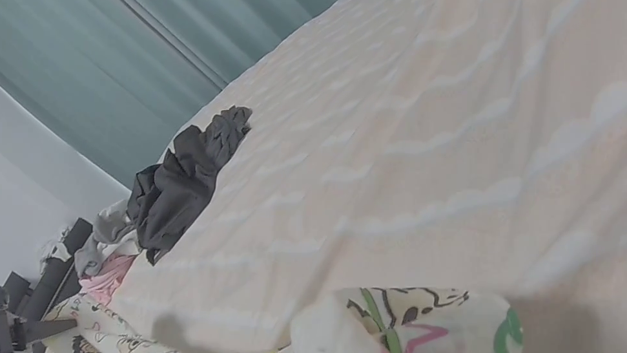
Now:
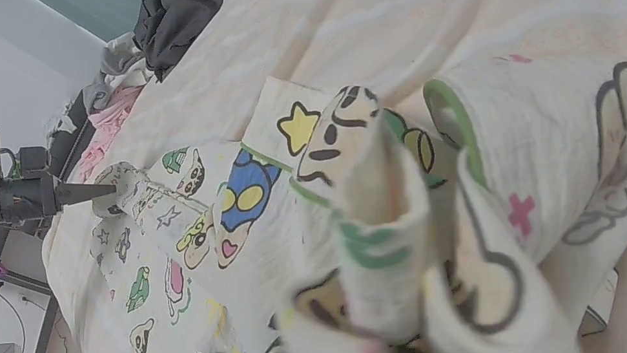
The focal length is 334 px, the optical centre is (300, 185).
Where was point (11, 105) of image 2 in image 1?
[6, 227]
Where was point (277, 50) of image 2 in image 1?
[269, 315]
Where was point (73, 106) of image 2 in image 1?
[69, 234]
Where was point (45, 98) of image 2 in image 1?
[42, 223]
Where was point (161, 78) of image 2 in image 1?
[152, 260]
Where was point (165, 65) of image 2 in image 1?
[157, 249]
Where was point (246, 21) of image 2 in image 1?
[237, 240]
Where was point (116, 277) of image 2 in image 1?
out of view
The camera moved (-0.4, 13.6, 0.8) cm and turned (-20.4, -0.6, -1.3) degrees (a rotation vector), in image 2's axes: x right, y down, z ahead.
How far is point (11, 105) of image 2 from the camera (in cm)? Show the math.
In image 1: (6, 227)
Lens distortion: too large to triangulate
Depth by eye ≈ 200.8 cm
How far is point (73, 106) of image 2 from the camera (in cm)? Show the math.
In image 1: (69, 234)
Lens distortion: too large to triangulate
Depth by eye ≈ 225.8 cm
